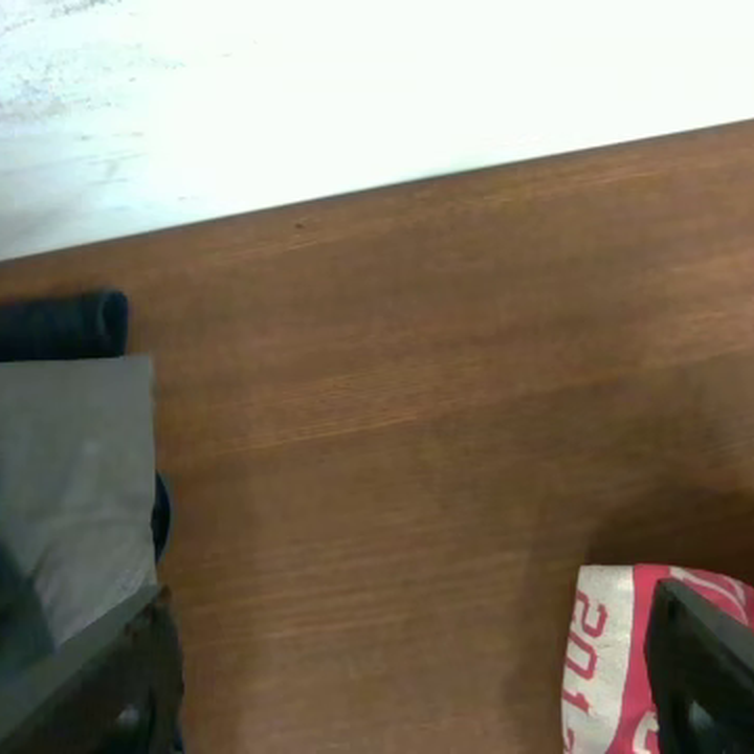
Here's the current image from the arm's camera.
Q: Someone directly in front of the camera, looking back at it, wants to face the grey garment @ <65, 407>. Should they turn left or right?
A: right
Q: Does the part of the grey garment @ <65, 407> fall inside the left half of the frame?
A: yes
